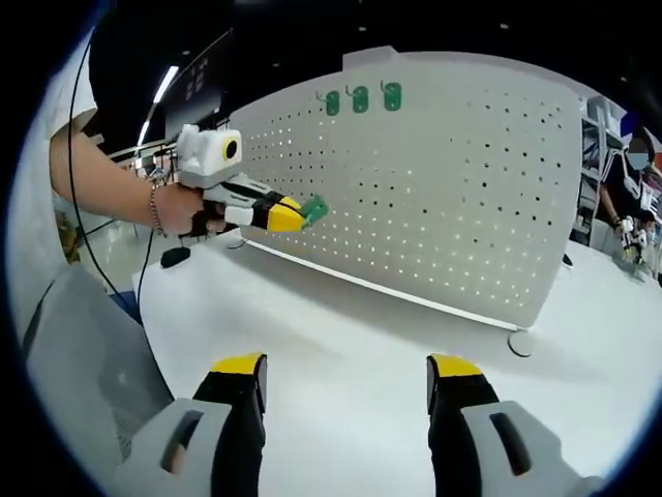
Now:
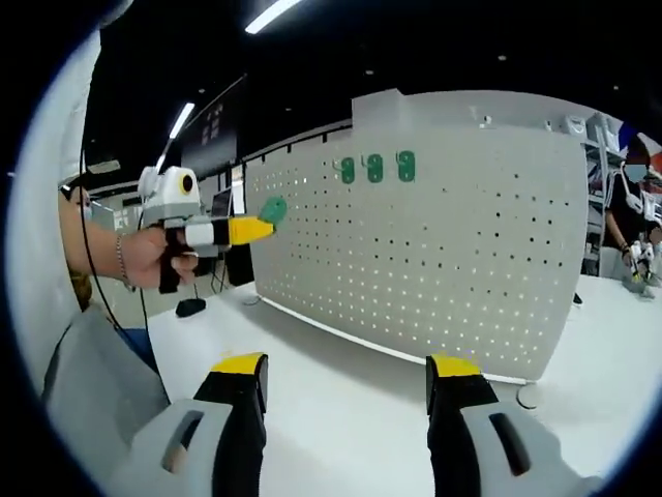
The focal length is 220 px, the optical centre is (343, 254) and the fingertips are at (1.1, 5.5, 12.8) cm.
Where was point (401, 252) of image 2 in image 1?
[386, 196]
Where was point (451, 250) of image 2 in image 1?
[437, 196]
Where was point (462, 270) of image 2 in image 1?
[448, 218]
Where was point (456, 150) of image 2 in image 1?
[444, 88]
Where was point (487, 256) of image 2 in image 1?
[474, 205]
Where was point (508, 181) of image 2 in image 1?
[498, 133]
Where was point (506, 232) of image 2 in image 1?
[494, 184]
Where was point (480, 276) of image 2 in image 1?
[466, 225]
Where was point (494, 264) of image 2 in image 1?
[482, 214]
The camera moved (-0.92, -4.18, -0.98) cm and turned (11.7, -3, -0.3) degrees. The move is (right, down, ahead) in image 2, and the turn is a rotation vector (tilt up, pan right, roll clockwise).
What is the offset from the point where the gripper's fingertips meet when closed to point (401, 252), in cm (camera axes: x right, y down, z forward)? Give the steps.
In image 1: (386, 196)
Lens distortion: too large to triangulate
Estimated depth ≈ 32.2 cm
Right of the camera ≈ 8.8 cm
Down from the camera ≈ -0.4 cm
From the fingertips = (right, down, depth) − fingertips = (8.8, -0.4, 32.2) − (1.1, 5.5, 12.8) = (7.7, -5.9, 19.4) cm
Is that point where the fingertips would close? no
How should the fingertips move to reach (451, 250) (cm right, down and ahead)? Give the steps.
In image 1: (437, 196)
Lens distortion: too large to triangulate
Estimated depth ≈ 27.5 cm
Right of the camera ≈ 14.9 cm
Down from the camera ≈ -0.6 cm
From the fingertips = (right, down, depth) − fingertips = (14.9, -0.6, 27.5) − (1.1, 5.5, 12.8) = (13.8, -6.1, 14.7) cm
Is that point where the fingertips would close? no
